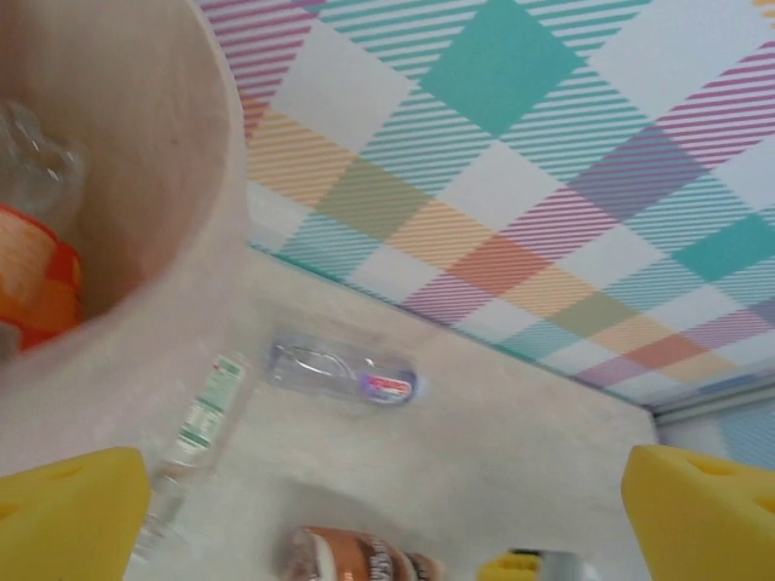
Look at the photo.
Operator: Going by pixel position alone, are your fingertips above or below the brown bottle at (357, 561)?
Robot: The fingertips appear above the brown bottle at (357, 561) in the photo.
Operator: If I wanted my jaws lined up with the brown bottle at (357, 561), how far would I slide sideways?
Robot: I'd say 0.018 metres left.
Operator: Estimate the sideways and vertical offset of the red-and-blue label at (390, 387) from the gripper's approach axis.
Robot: Move the gripper 0.010 metres right and 0.226 metres down.
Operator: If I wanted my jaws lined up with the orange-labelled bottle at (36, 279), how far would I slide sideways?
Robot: I'd say 0.147 metres left.
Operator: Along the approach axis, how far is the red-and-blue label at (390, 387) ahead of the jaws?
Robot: 0.322 metres along the approach axis.
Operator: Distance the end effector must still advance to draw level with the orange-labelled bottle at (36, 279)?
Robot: That'd be 0.115 metres.
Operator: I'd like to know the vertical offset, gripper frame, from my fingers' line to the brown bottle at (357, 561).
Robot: Offset is 0.281 metres down.
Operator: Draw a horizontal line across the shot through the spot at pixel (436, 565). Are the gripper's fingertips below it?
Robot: No.
